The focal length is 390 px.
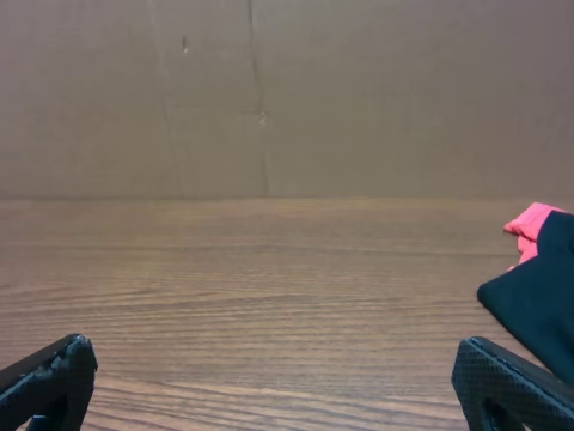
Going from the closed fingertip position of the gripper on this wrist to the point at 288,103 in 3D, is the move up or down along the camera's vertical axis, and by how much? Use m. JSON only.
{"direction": "up", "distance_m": 0.199}

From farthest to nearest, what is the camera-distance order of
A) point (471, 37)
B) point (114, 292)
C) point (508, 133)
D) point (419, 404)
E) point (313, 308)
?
point (508, 133) → point (471, 37) → point (114, 292) → point (313, 308) → point (419, 404)

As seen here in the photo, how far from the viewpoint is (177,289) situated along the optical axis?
1.407 feet

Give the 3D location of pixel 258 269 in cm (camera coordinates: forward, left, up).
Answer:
(45.5, 3.3, -6.4)

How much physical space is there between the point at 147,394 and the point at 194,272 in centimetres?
17.0

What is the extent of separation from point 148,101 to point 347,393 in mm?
501

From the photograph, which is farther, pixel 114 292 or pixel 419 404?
pixel 114 292

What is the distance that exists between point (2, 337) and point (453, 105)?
0.610 meters

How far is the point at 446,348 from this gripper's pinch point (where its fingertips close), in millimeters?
288

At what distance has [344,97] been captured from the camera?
56.0 cm

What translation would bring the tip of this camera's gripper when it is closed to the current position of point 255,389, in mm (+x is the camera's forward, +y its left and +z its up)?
(211, 22, -103)

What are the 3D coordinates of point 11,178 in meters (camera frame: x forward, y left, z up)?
(0.685, 0.503, 0.067)

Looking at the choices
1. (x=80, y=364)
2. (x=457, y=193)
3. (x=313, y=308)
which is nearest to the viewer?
(x=80, y=364)

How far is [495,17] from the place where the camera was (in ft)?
1.630

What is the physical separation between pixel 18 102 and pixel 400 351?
0.675 metres

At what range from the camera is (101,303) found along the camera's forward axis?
413 millimetres

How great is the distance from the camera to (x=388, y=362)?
32.3 centimetres

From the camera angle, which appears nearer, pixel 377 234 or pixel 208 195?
pixel 377 234

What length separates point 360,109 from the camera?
56.5 centimetres

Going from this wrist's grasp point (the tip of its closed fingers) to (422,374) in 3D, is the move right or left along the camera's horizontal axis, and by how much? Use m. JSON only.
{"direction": "right", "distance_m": 0.111}

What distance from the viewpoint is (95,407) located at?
11.64 inches

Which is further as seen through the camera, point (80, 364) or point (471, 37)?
point (471, 37)

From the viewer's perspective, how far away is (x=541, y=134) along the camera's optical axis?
21.86 inches

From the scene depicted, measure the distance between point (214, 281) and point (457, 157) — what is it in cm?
39.8

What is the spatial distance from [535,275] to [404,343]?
0.509 feet

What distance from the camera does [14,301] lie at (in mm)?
422

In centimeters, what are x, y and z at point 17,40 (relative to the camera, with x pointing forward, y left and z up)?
(56.8, 40.9, 26.6)
